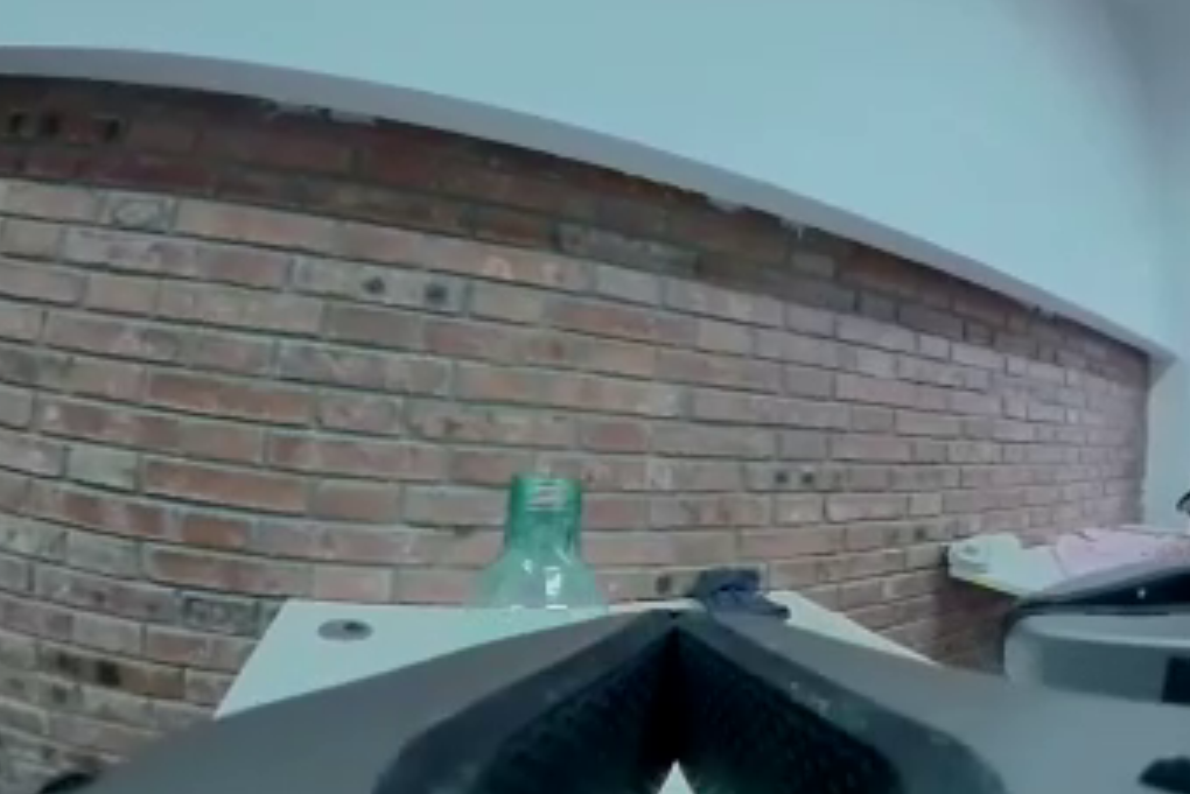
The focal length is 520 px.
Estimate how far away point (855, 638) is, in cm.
64.3
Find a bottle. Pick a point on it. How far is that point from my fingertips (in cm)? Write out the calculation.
Where the fingertips would meet: at (698, 604), depth ≈ 11.0 cm
Bottle: at (537, 568), depth ≈ 39.3 cm
Ahead = object depth - fingertip depth = 39.3 - 11.0 = 28.3 cm
Right of the fingertips ≈ -10.7 cm
Down from the fingertips ≈ 10.9 cm
Straight-line distance = √(ahead² + right² + down²) = √(28.3² + (-10.7)² + 10.9²) = 32.2 cm
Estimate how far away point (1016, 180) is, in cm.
104.6
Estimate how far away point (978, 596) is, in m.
1.10
